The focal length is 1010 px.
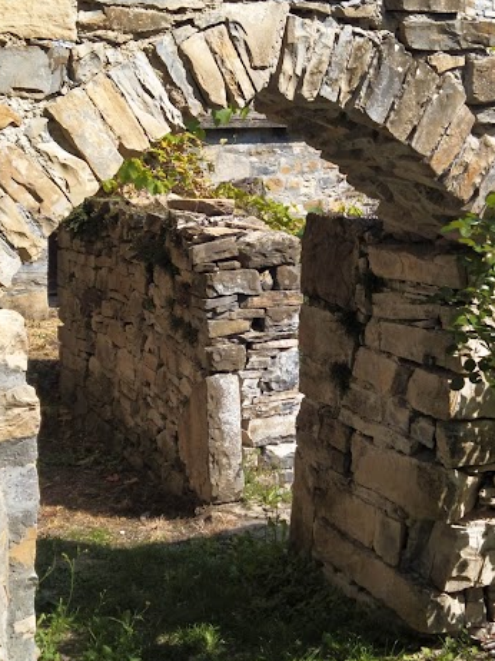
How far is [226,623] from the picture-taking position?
461 centimetres

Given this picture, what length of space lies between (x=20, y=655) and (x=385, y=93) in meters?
2.36

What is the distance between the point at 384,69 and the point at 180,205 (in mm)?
3921

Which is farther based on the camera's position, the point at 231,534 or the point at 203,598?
the point at 231,534

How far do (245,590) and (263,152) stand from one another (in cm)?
725

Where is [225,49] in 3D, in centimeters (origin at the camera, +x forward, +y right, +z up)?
(349, -8, 97)

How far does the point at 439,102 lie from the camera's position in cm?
382

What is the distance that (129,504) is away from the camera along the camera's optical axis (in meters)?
6.89

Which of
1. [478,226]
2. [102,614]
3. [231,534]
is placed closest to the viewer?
[478,226]

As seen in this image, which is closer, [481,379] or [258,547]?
[481,379]

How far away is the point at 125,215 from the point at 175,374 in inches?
59.4

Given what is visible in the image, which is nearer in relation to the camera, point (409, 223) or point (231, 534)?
point (409, 223)

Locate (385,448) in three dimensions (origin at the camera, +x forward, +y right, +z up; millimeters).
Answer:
(4532, 621, -531)

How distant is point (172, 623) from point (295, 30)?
8.71 feet

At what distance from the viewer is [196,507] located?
648 cm

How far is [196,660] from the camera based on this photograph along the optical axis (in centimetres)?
426

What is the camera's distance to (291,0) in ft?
11.9

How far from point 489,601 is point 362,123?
2.11 meters

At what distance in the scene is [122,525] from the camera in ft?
21.0

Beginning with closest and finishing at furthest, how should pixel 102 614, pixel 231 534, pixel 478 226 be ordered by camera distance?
pixel 478 226
pixel 102 614
pixel 231 534

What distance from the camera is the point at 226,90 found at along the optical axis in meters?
3.50

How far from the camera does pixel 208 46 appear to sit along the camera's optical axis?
3.47 metres

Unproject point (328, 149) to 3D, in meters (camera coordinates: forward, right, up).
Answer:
(4.33, 0.35, 0.78)
